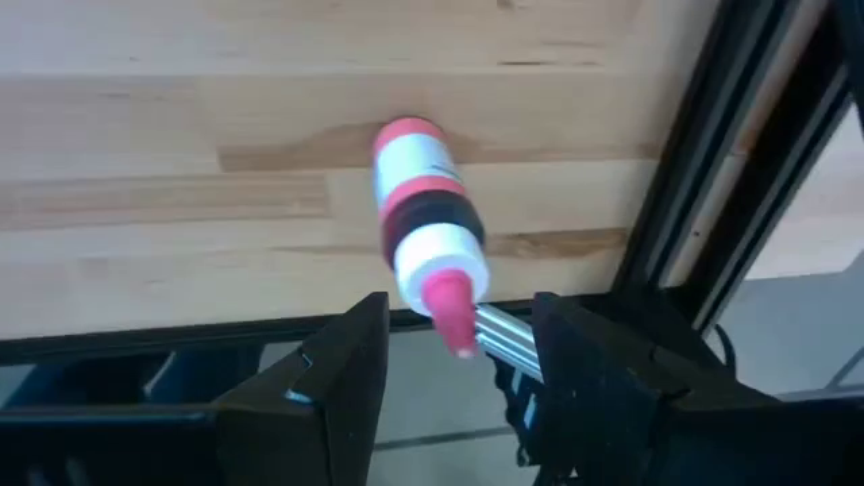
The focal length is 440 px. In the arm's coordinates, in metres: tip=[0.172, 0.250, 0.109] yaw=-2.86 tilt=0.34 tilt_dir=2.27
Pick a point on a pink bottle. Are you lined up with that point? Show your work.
Pink bottle: pixel (429, 205)
Where the gripper would land: (436, 192)
Error right in the picture: about -0.003 m
Error up in the picture: about -0.002 m
Picture right, in the arm's axes = (cos(yaw), sin(yaw)) = (cos(-2.86), sin(-2.86)) = (-0.961, -0.278)
Picture up, in the arm's axes = (-sin(yaw), cos(yaw)) = (0.278, -0.961)
Move = error right * picture right + error up * picture up = -0.003 * (-0.961, -0.278) + (-0.002) * (0.278, -0.961) = (0.002, 0.003) m
Target = tip + move = (0.172, 0.250) + (0.002, 0.003) = (0.174, 0.253) m
Length of the move = sqrt(0.002^2 + 0.003^2) = 0.004 m
Lined up (within 0.02 m)? 0.004 < 0.02, so yes
